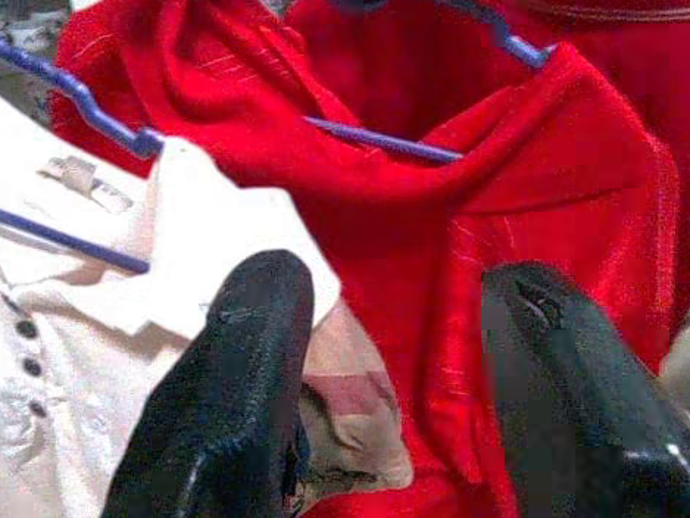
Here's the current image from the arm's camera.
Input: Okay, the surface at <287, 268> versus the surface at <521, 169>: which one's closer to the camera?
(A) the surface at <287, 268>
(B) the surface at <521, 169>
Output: (A)
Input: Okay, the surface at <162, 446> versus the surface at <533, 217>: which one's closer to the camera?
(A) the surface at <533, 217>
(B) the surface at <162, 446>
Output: (B)
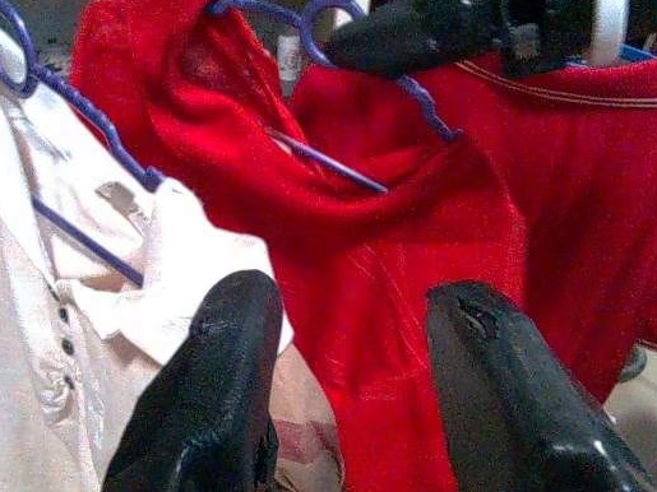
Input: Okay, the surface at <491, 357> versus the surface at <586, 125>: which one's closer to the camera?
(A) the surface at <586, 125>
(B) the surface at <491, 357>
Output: (B)
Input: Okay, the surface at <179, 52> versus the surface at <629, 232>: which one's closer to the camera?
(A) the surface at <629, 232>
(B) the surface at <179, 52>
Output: (B)
